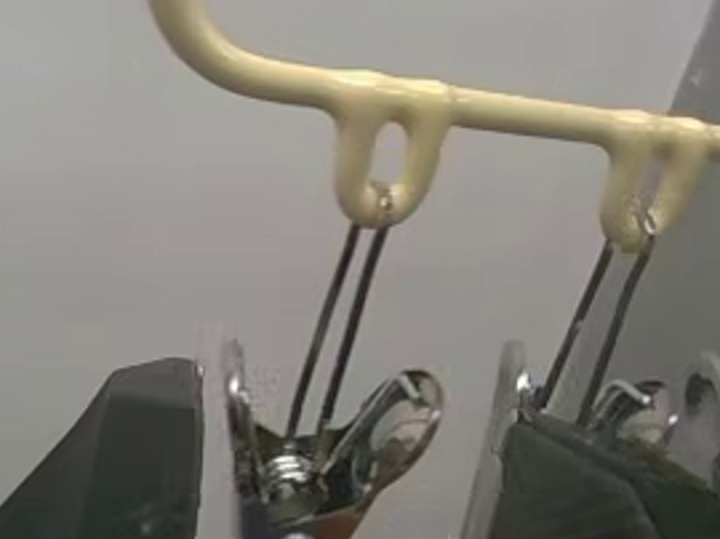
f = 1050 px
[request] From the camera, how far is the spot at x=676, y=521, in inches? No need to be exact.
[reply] 3
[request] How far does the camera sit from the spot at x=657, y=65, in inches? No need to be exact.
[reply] 37
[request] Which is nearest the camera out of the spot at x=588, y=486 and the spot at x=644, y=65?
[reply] spot at x=588, y=486
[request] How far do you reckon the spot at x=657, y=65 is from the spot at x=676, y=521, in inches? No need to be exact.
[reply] 36
